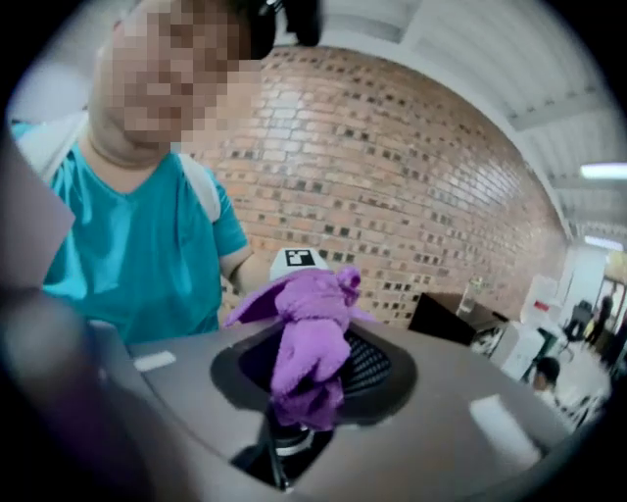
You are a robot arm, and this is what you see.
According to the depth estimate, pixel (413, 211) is 67.8 cm from the camera.
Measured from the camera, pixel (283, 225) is 70.7 cm away.
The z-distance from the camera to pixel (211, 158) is 64.8 cm.
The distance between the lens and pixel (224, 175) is 66.6 cm.
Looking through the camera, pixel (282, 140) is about 63.3 cm away.
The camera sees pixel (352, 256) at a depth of 72.5 cm.
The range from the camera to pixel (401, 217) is 68.6 cm.
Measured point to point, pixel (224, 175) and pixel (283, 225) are 42.5 cm apart.
